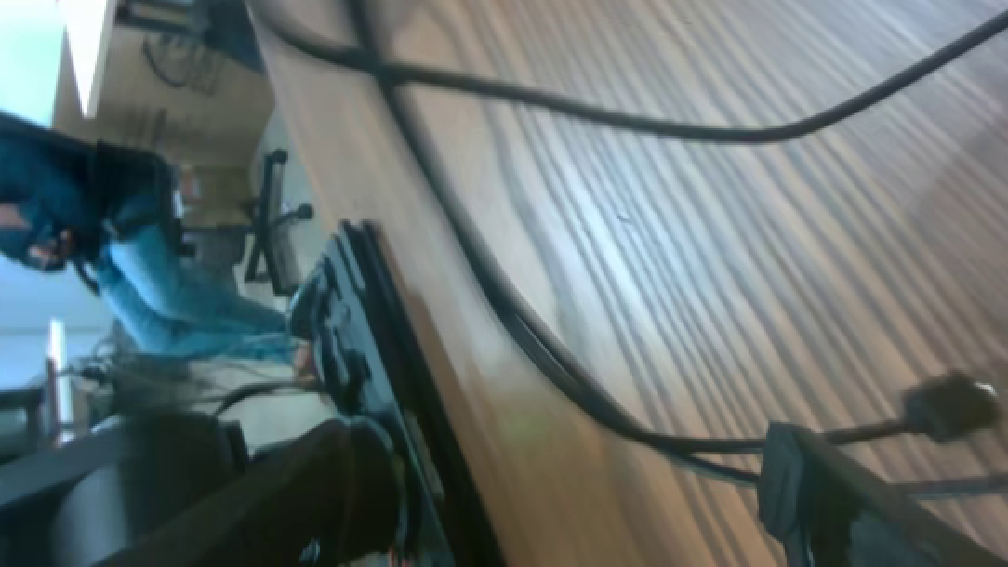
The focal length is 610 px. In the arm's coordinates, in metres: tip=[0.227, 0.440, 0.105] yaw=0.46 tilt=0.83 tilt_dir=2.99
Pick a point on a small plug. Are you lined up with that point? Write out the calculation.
Small plug: at (945, 400)
Going straight down, the gripper lands at: (828, 351)
Offset right in the image ≈ 0.032 m
Offset up in the image ≈ -0.008 m
Image right, in the arm's axes = (cos(yaw), sin(yaw)) = (cos(0.46), sin(0.46)) = (0.896, 0.444)
Image up, in the arm's axes = (-sin(yaw), cos(yaw)) = (-0.444, 0.896)
Move = offset right × image right + offset up × image up = 0.032 × (0.896, 0.444) + (-0.008) × (-0.444, 0.896) = (0.032, 0.007) m
Goal = tip + move = (0.227, 0.440) + (0.032, 0.007) = (0.259, 0.447) m
Distance to move = √(0.032² + 0.007²) = 0.033 m
Lined up (within 0.02 m)? 0.033 ≥ 0.02, so no
